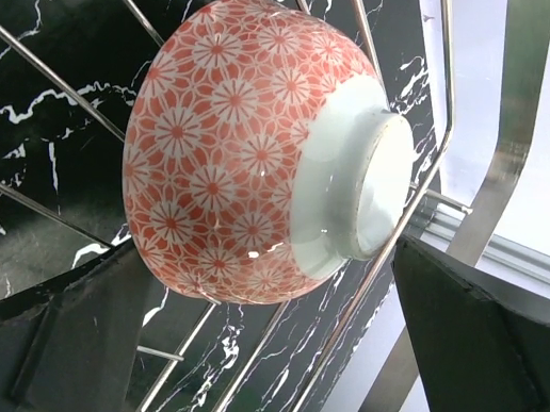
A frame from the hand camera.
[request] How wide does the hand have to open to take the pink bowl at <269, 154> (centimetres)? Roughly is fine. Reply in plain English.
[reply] The real-world width of the pink bowl at <269, 154> is close to 8 centimetres.
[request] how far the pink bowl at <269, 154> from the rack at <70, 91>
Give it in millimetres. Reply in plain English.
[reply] Measured point to point, the pink bowl at <269, 154> and the rack at <70, 91> are 76 millimetres apart.
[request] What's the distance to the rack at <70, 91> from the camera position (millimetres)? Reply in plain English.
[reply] Looking through the camera, the rack at <70, 91> is about 136 millimetres away.
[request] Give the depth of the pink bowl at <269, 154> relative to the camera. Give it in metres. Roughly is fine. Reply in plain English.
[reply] The distance from the camera to the pink bowl at <269, 154> is 0.10 metres.
